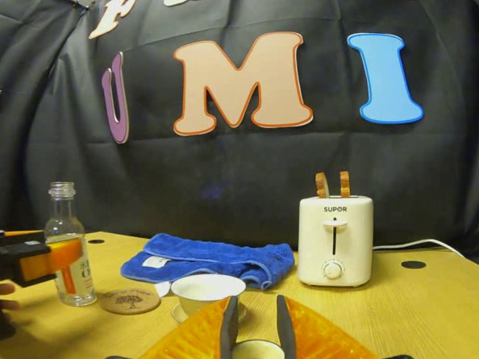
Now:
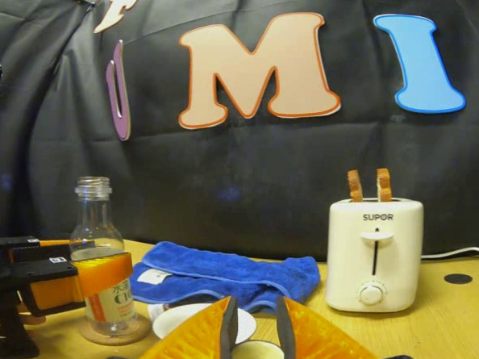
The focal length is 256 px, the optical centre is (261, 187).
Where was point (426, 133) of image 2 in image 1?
[386, 141]
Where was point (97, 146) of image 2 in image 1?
[92, 148]
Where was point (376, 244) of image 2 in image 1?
[334, 229]
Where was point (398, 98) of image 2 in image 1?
[363, 111]
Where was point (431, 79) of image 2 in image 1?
[393, 93]
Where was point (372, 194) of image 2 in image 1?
[336, 192]
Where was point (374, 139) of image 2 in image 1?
[341, 146]
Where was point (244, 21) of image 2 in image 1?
[232, 38]
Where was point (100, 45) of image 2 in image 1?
[95, 51]
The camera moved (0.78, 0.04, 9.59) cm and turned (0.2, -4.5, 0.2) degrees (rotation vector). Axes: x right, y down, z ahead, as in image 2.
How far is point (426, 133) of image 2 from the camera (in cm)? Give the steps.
Match in image 1: (386, 141)
Lens distortion: too large to triangulate
Estimated depth ≈ 43.0 cm
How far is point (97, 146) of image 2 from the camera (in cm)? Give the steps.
Match in image 1: (92, 148)
Lens distortion: too large to triangulate
Estimated depth ≈ 73.1 cm
